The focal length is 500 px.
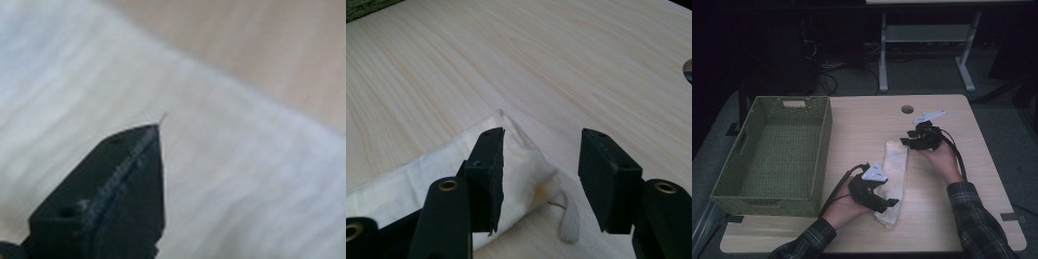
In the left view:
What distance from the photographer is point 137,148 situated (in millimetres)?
91

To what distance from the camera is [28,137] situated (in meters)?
0.179

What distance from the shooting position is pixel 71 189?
0.257 ft

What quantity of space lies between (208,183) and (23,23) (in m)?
0.099

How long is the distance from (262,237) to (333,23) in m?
0.096

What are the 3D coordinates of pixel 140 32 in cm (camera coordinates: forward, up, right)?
(19.9, 3.8, -1.2)

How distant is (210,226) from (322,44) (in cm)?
8.6

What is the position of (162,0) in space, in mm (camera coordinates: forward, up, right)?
(207, 53, -3)

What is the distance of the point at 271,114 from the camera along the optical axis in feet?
0.570

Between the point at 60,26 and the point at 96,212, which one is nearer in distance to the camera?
the point at 96,212

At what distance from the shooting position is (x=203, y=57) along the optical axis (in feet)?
0.623

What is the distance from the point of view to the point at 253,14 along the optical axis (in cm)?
19.9

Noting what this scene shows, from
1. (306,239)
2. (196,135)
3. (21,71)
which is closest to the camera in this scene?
(306,239)

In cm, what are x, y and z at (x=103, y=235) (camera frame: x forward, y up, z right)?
(7.3, -1.5, -0.9)

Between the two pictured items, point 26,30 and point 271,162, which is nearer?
point 271,162

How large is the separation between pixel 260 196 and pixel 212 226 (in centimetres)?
1.8

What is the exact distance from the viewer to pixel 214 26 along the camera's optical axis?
7.79 inches

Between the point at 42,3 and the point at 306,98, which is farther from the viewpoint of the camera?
the point at 42,3

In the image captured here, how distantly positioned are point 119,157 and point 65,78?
11.0 cm

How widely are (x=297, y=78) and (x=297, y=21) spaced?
2.9 cm

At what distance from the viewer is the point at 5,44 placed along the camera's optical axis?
0.202m

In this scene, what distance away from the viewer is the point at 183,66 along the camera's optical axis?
189 millimetres

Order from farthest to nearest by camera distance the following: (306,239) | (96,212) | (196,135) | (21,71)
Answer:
1. (21,71)
2. (196,135)
3. (306,239)
4. (96,212)
